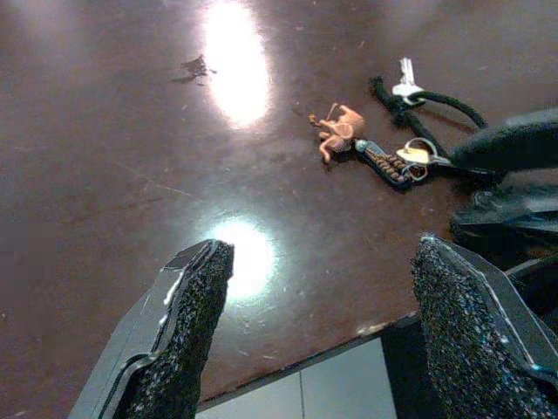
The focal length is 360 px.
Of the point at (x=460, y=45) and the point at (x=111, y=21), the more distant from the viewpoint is the point at (x=111, y=21).
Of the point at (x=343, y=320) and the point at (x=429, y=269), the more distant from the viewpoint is the point at (x=343, y=320).
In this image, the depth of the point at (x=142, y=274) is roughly 0.17 m.
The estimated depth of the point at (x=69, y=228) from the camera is 0.19 m.
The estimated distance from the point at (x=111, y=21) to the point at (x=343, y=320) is 0.37 m.
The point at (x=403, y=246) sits 0.17 m from the camera.
